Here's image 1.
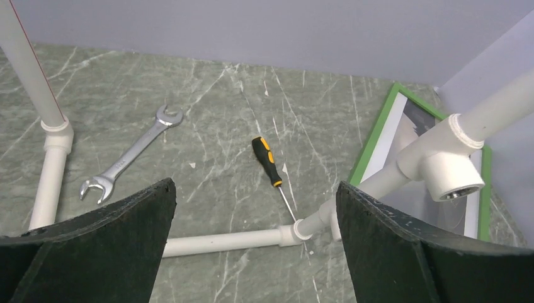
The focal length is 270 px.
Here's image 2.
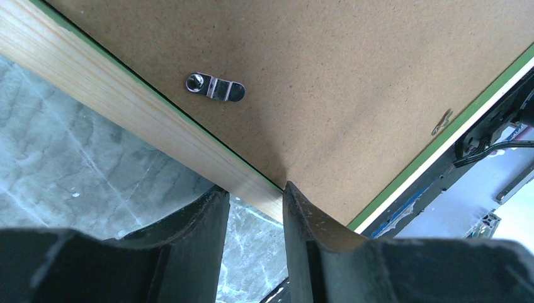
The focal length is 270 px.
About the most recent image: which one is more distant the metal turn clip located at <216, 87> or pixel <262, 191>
pixel <262, 191>

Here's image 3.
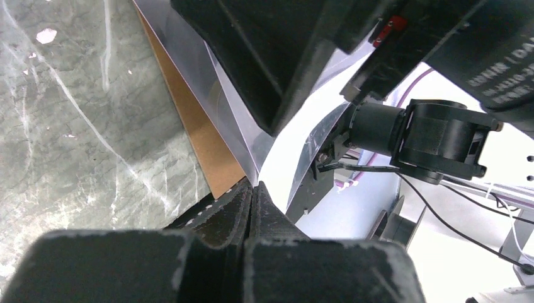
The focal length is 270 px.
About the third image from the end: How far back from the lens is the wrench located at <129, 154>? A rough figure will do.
454 mm

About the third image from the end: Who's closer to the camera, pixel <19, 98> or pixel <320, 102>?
pixel <19, 98>

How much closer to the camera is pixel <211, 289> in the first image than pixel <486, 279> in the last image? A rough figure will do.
365 mm

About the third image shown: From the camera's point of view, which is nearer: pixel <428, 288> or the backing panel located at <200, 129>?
the backing panel located at <200, 129>

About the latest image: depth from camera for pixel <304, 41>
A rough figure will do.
77 mm

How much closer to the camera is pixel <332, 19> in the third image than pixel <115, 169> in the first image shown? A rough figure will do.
373 mm

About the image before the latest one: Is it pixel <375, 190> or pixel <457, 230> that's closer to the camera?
pixel <375, 190>

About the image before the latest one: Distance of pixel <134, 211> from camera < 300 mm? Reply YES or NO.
YES

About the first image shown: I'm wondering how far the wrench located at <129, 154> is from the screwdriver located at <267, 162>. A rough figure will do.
240 mm

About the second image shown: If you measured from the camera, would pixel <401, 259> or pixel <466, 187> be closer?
pixel <401, 259>

